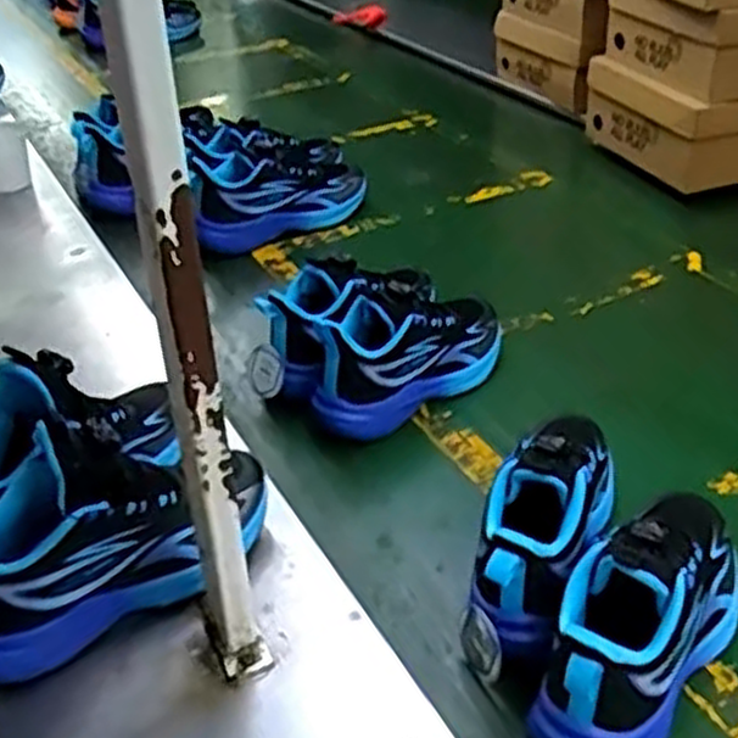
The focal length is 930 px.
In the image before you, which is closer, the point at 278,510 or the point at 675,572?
the point at 675,572

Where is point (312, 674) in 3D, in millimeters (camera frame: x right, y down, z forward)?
(-36, 196, 623)

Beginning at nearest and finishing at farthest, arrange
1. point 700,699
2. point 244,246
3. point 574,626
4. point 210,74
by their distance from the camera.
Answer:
point 574,626
point 700,699
point 244,246
point 210,74

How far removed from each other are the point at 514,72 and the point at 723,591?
3.788 feet

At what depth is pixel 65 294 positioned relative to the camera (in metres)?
1.06

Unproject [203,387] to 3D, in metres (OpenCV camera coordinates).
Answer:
(-0.089, 0.010, 0.511)

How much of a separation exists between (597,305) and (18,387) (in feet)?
2.01

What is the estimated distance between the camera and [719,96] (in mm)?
1139

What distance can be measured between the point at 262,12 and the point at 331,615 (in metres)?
2.04

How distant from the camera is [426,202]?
49.57 inches

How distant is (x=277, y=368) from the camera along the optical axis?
872 millimetres

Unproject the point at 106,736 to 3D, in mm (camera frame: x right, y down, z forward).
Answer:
(-161, 224, 599)

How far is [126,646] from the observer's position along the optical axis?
645mm

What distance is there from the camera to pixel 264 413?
892mm

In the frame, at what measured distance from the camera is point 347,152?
1402mm

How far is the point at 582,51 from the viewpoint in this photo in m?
1.39

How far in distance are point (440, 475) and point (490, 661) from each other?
0.699 feet

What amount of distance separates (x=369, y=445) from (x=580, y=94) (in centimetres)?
81.7

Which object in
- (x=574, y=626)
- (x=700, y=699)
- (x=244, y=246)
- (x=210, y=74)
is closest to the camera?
(x=574, y=626)

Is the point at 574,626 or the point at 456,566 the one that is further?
the point at 456,566

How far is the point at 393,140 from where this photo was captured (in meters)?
1.46

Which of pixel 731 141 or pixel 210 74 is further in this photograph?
pixel 210 74

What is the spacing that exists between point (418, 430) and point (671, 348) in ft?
1.04
